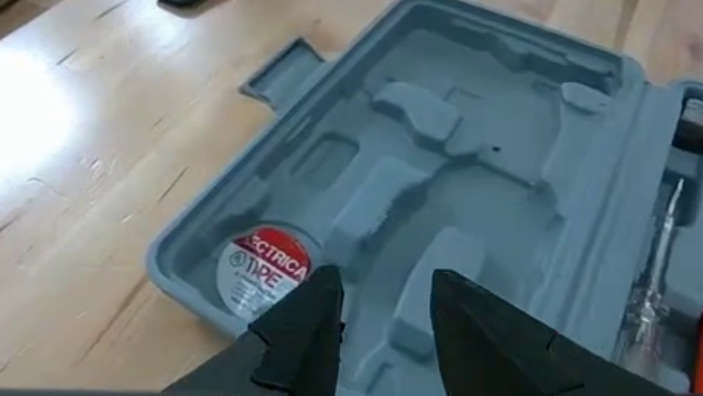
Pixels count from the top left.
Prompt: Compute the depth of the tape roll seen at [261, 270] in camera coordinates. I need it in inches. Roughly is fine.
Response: approx. 7 in

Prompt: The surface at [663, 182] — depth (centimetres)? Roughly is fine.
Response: approx. 21 cm

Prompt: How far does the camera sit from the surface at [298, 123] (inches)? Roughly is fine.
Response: approx. 9 in

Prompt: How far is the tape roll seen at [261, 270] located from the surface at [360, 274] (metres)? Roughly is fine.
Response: approx. 0.04 m

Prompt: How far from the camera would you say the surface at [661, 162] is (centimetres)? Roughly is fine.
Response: approx. 20 cm

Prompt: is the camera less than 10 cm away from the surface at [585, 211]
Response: no

